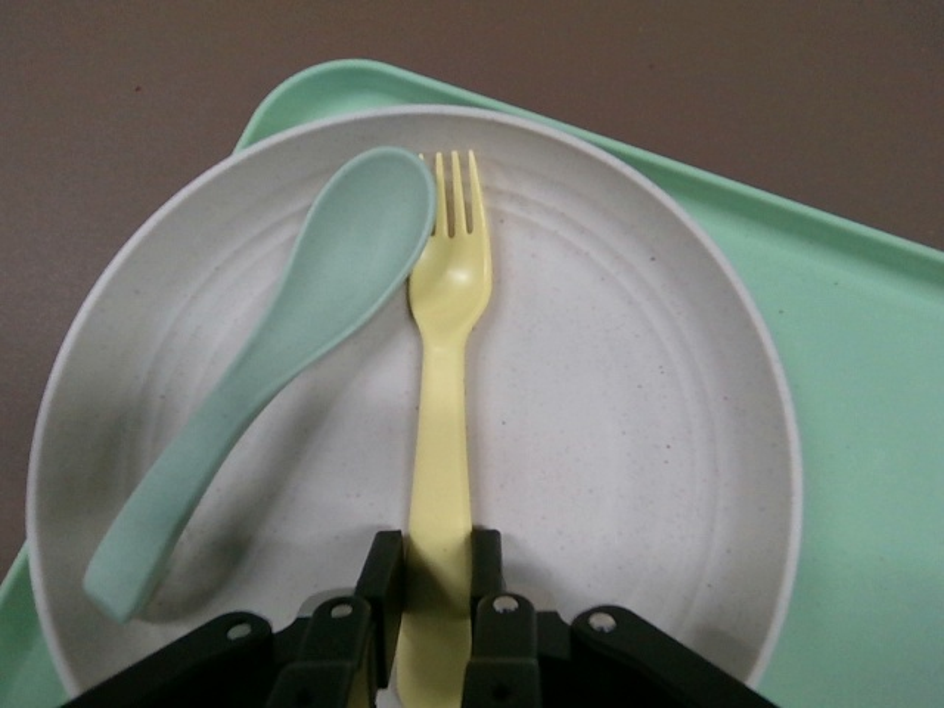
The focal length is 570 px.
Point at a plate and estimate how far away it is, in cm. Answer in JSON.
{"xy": [634, 446], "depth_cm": 16.4}
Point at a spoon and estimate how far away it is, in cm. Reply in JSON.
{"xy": [365, 232], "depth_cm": 16.5}
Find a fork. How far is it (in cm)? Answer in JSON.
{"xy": [450, 279], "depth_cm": 16.4}
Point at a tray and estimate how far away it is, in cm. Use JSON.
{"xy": [847, 294], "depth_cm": 17.5}
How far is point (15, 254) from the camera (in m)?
0.193
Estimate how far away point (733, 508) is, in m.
0.153
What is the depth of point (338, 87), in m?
0.191
